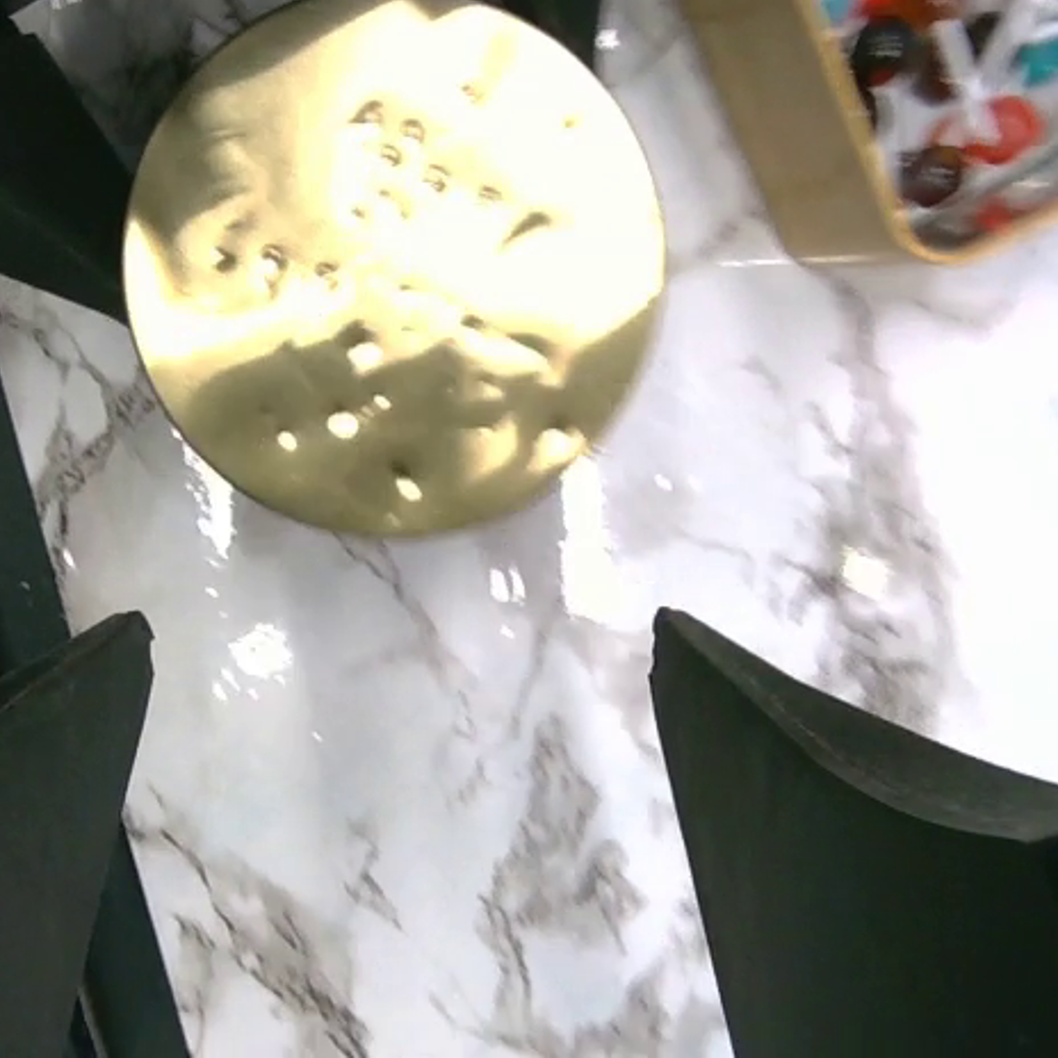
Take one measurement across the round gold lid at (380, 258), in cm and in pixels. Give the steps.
True span ≈ 8.0 cm
Edges: (136, 177), (645, 346)
Span in pixels = √((645 - 136)² + (346 - 177)²) = 536 px
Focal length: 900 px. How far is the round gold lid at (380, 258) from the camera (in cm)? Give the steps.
Depth = focal length · true span / span in pixels = 900 · 8.0 / 536 = 13.4 cm
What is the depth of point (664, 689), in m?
0.140
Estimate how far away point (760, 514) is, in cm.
21.8
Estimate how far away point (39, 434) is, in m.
0.207
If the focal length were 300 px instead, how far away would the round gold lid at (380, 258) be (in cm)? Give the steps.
Depth = focal length · true span / span in pixels = 300 · 8.0 / 536 = 4.5 cm
